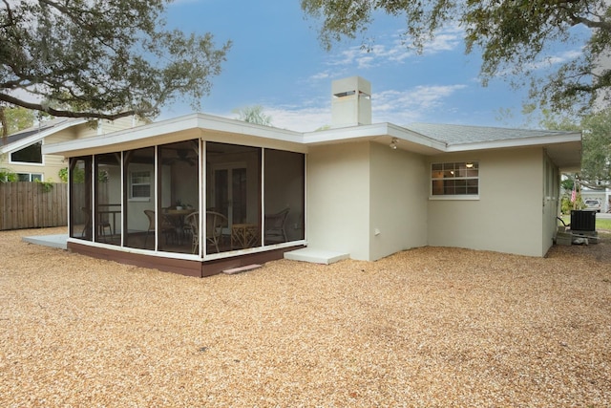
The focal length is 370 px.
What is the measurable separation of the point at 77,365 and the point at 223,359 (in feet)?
3.69

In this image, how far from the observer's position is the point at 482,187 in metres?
8.65

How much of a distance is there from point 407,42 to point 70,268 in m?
8.04

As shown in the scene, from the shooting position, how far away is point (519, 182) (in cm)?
815

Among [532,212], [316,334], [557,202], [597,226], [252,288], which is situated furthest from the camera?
[597,226]

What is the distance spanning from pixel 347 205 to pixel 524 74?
20.9 feet

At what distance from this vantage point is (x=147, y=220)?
713 centimetres

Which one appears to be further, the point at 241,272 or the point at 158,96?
the point at 158,96

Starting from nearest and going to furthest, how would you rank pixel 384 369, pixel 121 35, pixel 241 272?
pixel 384 369
pixel 241 272
pixel 121 35

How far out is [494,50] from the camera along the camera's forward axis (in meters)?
7.02

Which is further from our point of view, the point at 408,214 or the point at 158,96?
the point at 158,96

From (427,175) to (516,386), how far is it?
7.28 metres

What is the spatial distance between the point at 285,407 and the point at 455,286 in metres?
3.89

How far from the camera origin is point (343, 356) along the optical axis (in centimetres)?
308

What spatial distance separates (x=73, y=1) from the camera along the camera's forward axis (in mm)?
9625

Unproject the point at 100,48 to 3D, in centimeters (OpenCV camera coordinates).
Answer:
(-572, -435, 1039)

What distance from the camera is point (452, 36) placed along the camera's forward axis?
1020 cm

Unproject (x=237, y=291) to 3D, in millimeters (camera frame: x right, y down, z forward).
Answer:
(-951, 1223, 5180)

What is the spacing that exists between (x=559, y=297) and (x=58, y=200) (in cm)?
1610

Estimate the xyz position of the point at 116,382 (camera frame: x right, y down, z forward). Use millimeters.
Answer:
(-1340, 1269, 2643)

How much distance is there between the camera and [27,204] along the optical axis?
1360 centimetres

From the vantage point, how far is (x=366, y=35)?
24.9ft

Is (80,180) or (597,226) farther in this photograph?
(597,226)
